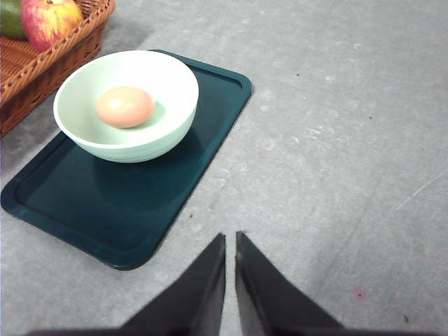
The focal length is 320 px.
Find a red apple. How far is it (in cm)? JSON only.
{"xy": [49, 20], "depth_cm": 36.1}
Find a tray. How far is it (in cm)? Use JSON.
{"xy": [114, 210], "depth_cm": 29.6}
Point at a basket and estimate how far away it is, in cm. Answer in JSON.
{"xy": [31, 73], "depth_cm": 31.4}
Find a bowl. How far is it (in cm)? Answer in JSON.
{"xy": [159, 73], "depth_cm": 34.2}
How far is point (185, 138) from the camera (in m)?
0.347
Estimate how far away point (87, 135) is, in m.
0.309
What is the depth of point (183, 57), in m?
0.425
